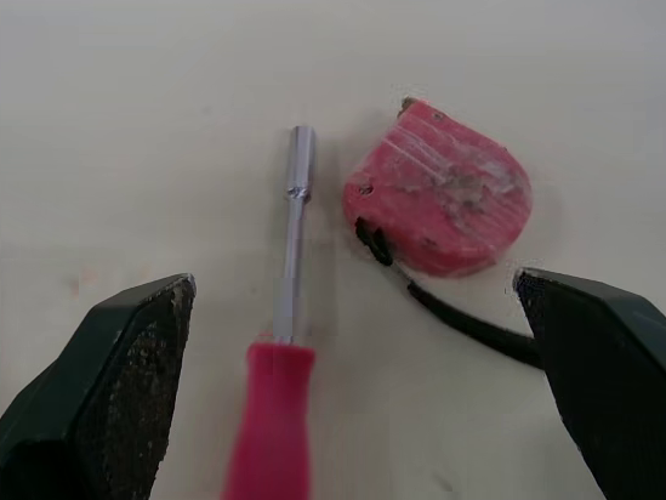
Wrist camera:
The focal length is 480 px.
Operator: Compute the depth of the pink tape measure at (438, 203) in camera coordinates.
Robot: Maybe 15.6 cm.
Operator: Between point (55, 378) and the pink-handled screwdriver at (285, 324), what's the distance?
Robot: I get 8.1 cm.
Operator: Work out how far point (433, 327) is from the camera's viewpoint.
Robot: Its depth is about 14.7 cm.
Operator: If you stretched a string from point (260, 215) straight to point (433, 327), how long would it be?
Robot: Around 6.7 cm, point to point.
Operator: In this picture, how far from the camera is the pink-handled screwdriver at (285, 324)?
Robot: It's 13.8 cm away.
